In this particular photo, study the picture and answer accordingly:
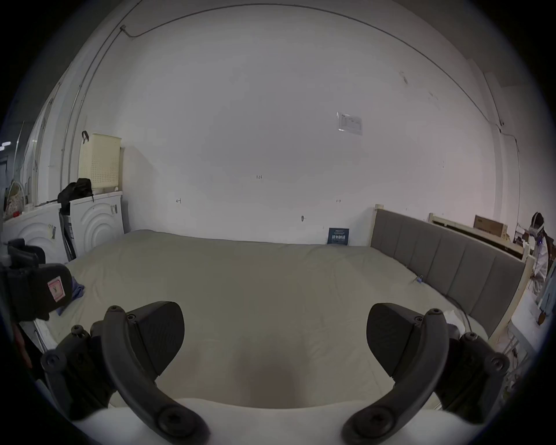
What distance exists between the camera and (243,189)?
1133 millimetres

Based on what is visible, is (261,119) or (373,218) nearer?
(261,119)

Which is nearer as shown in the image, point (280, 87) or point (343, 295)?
point (343, 295)

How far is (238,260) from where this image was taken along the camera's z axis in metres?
0.832

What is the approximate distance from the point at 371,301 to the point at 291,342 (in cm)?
35.9

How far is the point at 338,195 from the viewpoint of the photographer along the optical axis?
117.7 centimetres

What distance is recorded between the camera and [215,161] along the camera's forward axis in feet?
3.541

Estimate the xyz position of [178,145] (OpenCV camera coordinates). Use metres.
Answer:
(-0.769, -0.597, 1.029)

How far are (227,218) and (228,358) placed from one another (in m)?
0.975

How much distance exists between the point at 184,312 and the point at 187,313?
0.012 metres

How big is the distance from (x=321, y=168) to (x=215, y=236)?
3.089ft

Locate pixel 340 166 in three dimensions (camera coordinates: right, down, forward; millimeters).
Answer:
(471, -421, 1131)

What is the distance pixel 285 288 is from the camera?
619 mm

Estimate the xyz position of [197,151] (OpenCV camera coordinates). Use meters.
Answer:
(-0.596, -0.529, 1.052)

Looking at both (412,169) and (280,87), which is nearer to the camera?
(280,87)

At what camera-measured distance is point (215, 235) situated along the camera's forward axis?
3.903 feet

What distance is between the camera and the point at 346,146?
1.098 metres

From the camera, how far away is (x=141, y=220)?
44.60 inches

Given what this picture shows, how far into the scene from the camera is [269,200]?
1161 mm

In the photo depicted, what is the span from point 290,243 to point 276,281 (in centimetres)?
58.5

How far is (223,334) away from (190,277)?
1.113 ft

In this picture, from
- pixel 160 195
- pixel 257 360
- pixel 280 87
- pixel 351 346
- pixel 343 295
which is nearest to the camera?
pixel 257 360

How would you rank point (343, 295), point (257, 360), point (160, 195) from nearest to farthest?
1. point (257, 360)
2. point (343, 295)
3. point (160, 195)
